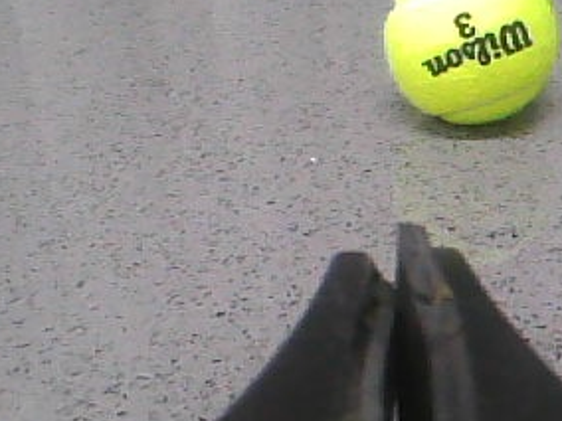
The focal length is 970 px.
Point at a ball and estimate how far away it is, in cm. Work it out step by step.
Position in the image: (473, 36)
Edge pixels: (384, 38), (559, 38)
Span in pixels = 559 - 384 = 175 px
Physical span: about 7.0 cm
Distance = focal length * physical span / span in pixels = 970 * 7.0 / 175 = 38.8 cm
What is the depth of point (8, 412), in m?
0.254
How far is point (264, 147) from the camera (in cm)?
39.9
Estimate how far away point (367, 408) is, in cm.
8.4
